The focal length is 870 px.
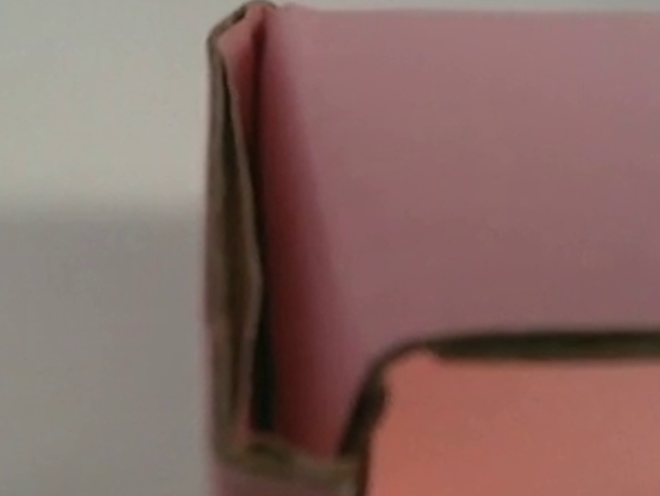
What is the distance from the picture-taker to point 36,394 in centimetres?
24.5

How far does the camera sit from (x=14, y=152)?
0.985 feet

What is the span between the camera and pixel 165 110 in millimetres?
341

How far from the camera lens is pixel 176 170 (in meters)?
0.321

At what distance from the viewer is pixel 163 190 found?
1.024 feet

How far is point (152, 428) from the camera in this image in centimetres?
25.0

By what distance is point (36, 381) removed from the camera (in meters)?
0.247

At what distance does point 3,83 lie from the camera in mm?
320

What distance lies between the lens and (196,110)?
1.137 ft
